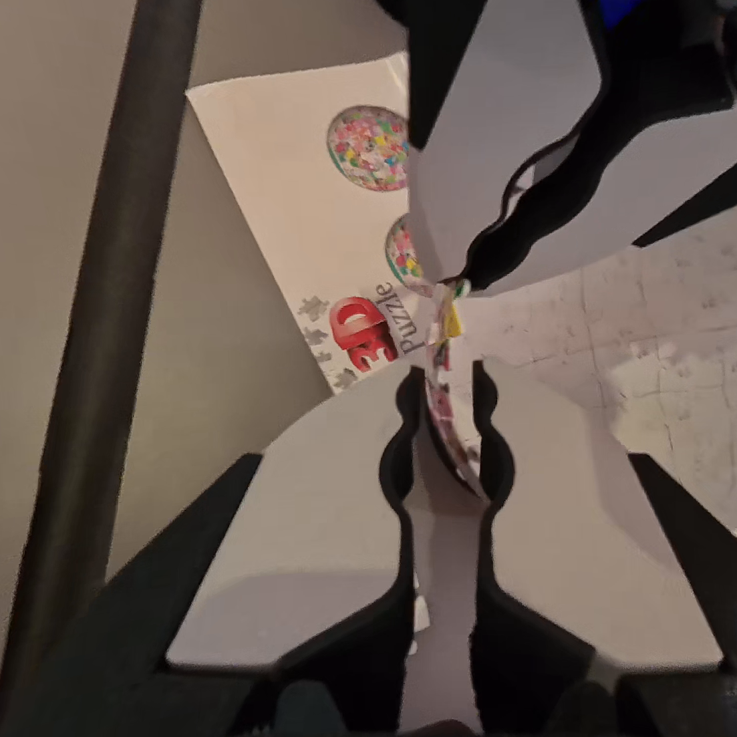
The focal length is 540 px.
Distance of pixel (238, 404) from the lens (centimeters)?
21.5 centimeters
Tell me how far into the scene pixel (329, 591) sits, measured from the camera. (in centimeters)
7.0 centimeters
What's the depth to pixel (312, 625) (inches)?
2.6 inches
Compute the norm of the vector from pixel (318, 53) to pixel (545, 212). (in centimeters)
18.8 centimeters
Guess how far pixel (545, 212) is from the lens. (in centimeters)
13.0 centimeters
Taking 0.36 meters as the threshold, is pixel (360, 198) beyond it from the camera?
no
